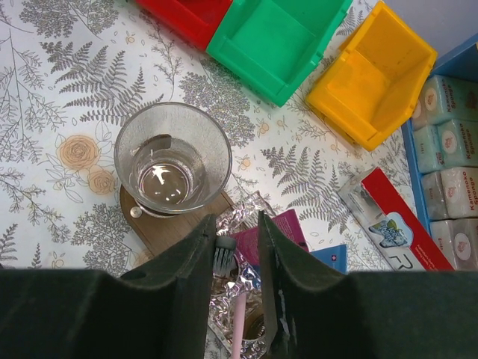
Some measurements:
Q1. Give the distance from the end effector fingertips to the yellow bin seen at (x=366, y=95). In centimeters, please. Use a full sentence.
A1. The yellow bin seen at (x=366, y=95) sits 41.0 centimeters from the gripper's fingertips.

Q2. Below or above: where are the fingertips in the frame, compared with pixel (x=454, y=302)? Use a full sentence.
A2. The fingertips appear above pixel (x=454, y=302) in the frame.

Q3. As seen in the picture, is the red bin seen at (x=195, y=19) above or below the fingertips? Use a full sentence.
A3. In the picture, the red bin seen at (x=195, y=19) is above the fingertips.

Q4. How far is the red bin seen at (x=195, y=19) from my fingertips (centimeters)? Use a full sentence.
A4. From the end effector fingertips to the red bin seen at (x=195, y=19) it is 29.9 centimeters.

